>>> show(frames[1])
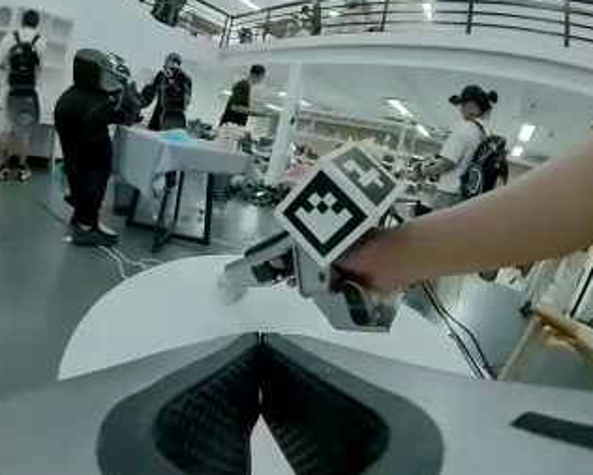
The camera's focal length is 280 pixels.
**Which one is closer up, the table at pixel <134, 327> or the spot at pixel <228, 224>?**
The table at pixel <134, 327> is nearer the lens.

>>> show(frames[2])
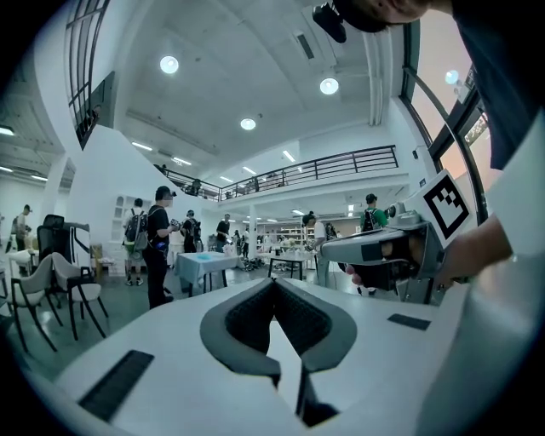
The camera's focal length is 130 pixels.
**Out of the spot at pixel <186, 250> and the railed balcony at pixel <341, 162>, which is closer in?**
The spot at pixel <186, 250> is closest.

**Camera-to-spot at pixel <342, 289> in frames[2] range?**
The depth is 2.35 m.

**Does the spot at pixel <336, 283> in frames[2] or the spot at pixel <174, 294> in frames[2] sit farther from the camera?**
The spot at pixel <336, 283> in frames[2].

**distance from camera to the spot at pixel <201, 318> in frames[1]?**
I'd estimate 0.35 m.

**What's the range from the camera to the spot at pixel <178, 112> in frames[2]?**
Maybe 3.88 m.

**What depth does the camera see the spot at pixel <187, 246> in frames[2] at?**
Close to 3.18 m.

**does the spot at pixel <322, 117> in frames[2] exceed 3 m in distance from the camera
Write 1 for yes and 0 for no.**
1

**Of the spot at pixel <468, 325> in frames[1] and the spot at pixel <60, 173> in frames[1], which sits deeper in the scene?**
It would be the spot at pixel <60, 173> in frames[1].

